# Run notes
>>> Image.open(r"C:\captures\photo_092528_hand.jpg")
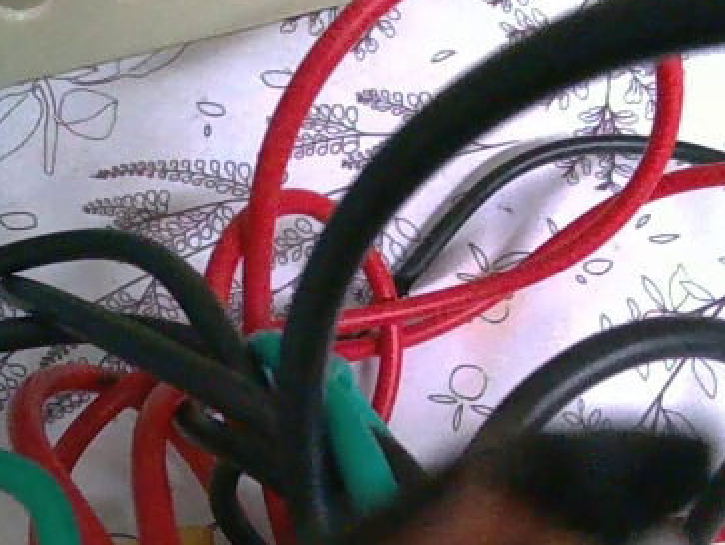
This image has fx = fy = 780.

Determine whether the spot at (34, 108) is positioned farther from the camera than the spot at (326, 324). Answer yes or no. yes
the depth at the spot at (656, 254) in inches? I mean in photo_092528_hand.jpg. 5.2 in
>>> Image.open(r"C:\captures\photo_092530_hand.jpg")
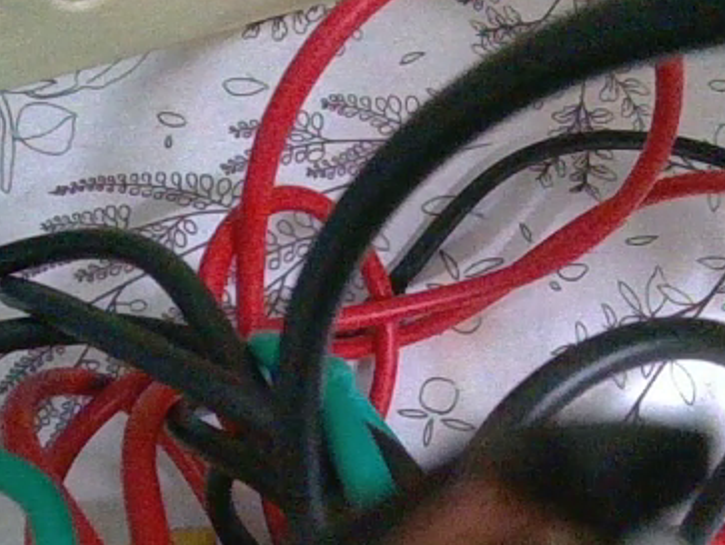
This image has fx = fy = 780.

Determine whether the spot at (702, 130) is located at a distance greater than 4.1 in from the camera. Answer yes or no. yes
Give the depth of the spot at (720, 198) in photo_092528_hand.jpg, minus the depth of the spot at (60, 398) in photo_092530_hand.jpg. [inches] 1.4 in
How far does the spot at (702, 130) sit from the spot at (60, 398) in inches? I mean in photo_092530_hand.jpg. 4.5 in
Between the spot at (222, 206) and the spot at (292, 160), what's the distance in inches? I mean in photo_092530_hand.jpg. 0.5 in
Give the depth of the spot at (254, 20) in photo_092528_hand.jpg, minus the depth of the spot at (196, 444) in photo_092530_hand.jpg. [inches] 1.7 in
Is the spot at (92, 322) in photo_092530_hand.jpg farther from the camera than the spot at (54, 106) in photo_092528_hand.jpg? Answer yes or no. no
